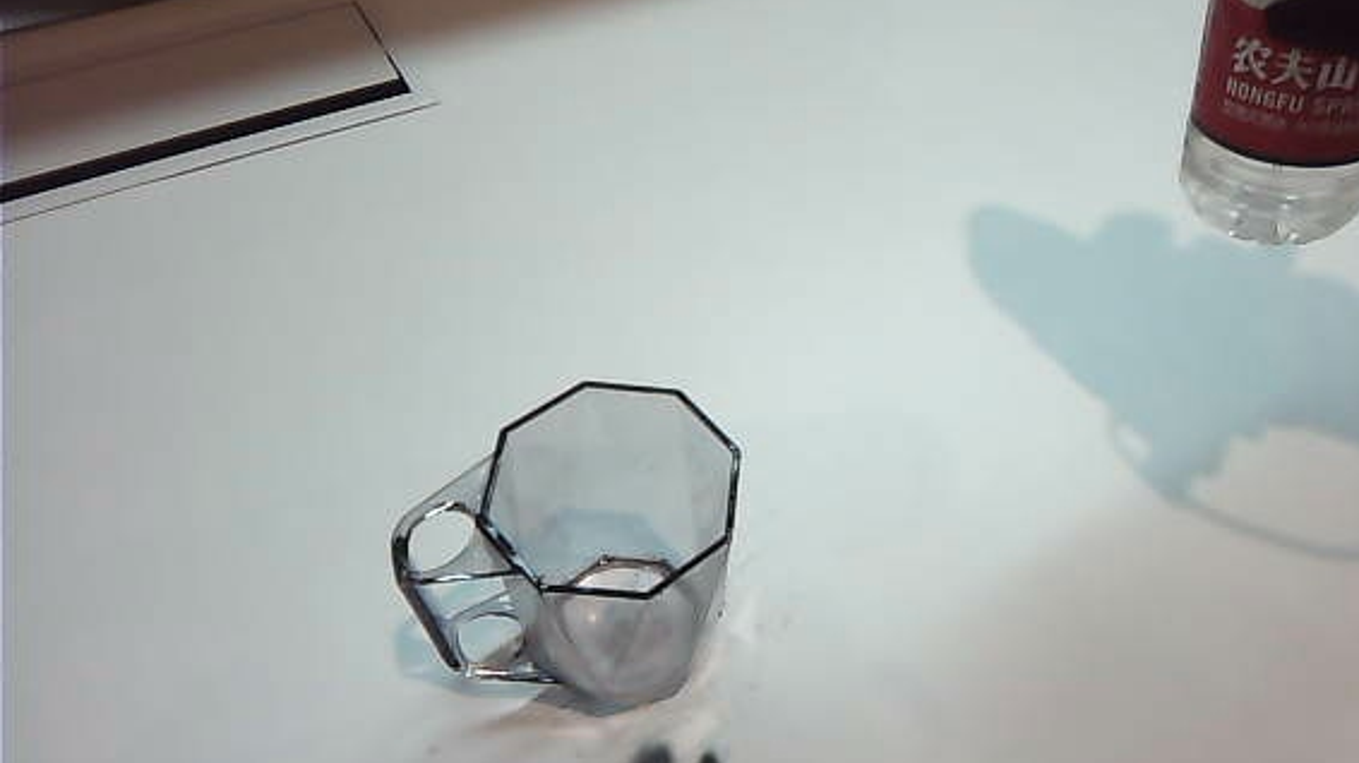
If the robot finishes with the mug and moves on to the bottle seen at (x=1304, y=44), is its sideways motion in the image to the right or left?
right

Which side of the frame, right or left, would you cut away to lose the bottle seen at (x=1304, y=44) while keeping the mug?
right

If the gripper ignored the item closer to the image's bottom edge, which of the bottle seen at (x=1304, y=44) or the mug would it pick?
the bottle

